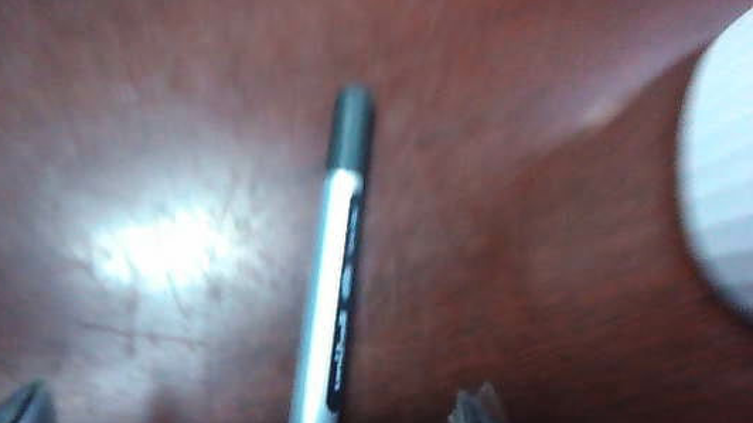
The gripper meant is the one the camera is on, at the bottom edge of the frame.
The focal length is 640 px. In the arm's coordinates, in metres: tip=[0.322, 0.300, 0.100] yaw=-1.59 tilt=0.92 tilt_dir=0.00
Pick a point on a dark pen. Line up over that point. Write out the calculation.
Dark pen: pixel (329, 283)
Spot straight below the gripper: (274, 404)
Error right in the image: about 0.012 m
Error up in the image: about 0.025 m
Image right, in the arm's axes = (cos(yaw), sin(yaw)) = (cos(-1.59), sin(-1.59)) = (-0.019, -1.000)
Image up, in the arm's axes = (-sin(yaw), cos(yaw)) = (1.000, -0.019)
Move = error right * image right + error up * image up = 0.012 * (-0.019, -1.000) + 0.025 * (1.000, -0.019) = (0.025, -0.012) m
New position = tip + move = (0.322, 0.300) + (0.025, -0.012) = (0.347, 0.288) m
Distance to move = sqrt(0.025^2 + (-0.012)^2) = 0.028 m
Lined up before the move (within 0.02 m)? 0.028 >= 0.02, so no
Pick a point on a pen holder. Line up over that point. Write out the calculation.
Pen holder: pixel (723, 186)
Spot straight below the gripper: (274, 404)
Error right in the image: about 0.091 m
Error up in the image: about 0.044 m
Image right, in the arm's axes = (cos(yaw), sin(yaw)) = (cos(-1.59), sin(-1.59)) = (-0.019, -1.000)
Image up, in the arm's axes = (-sin(yaw), cos(yaw)) = (1.000, -0.019)
Move = error right * image right + error up * image up = 0.091 * (-0.019, -1.000) + 0.044 * (1.000, -0.019) = (0.042, -0.092) m
New position = tip + move = (0.322, 0.300) + (0.042, -0.092) = (0.364, 0.208) m
Distance to move = sqrt(0.042^2 + (-0.092)^2) = 0.101 m
Lined up before the move (within 0.02 m)? 0.101 >= 0.02, so no
